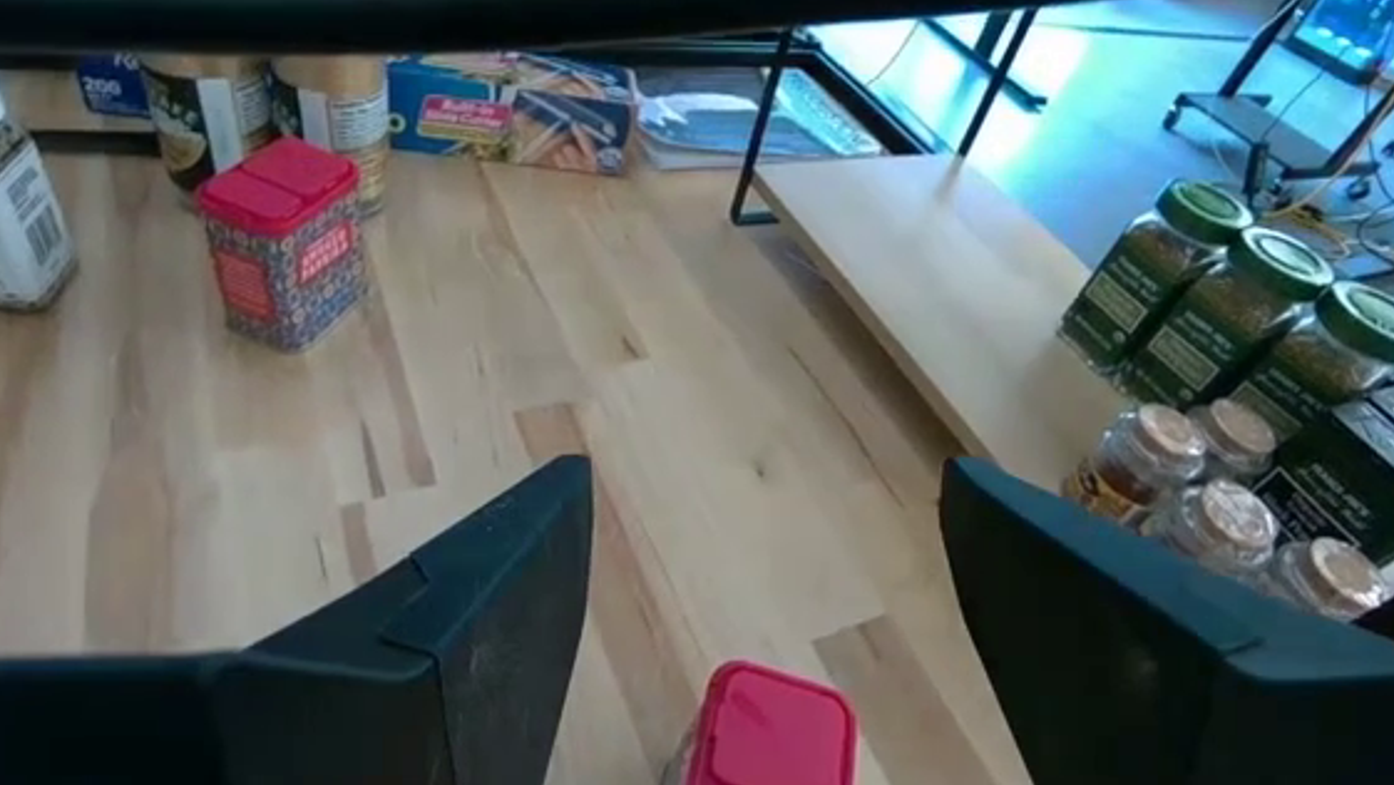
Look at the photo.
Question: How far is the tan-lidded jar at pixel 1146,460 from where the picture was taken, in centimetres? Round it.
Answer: about 35 centimetres

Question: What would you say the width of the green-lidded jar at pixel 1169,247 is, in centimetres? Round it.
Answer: about 4 centimetres

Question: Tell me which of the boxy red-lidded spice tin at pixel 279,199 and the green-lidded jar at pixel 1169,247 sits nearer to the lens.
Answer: the boxy red-lidded spice tin

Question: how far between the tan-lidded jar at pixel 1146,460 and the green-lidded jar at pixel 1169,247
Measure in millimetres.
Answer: about 138 millimetres

